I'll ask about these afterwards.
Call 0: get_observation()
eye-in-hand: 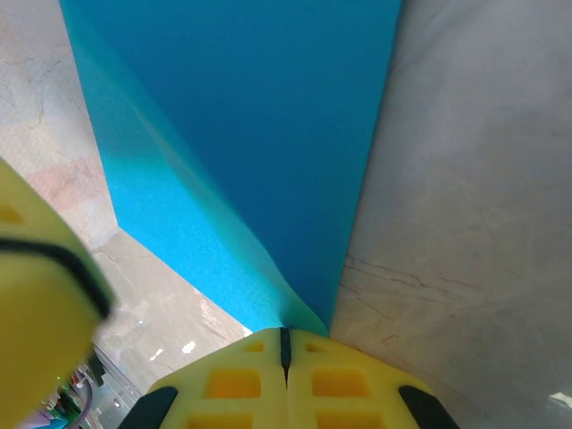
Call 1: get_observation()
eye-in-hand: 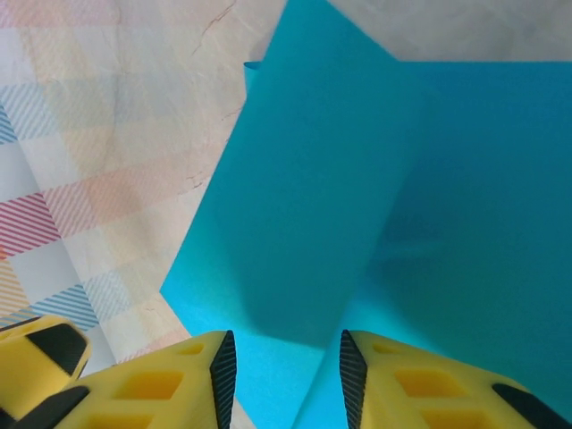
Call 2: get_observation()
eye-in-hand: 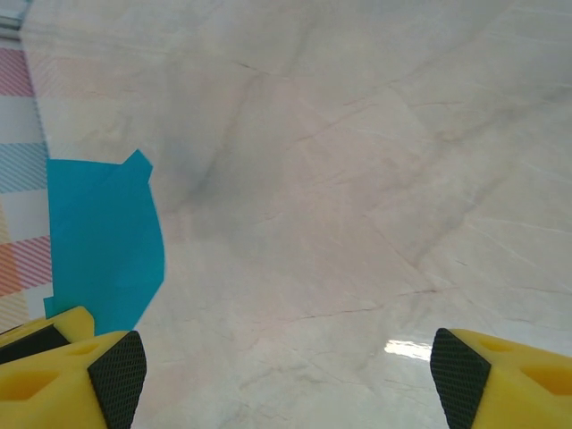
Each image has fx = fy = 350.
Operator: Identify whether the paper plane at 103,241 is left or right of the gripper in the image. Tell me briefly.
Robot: The paper plane at 103,241 lies to the gripper's left.
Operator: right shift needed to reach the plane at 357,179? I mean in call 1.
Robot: Yep.
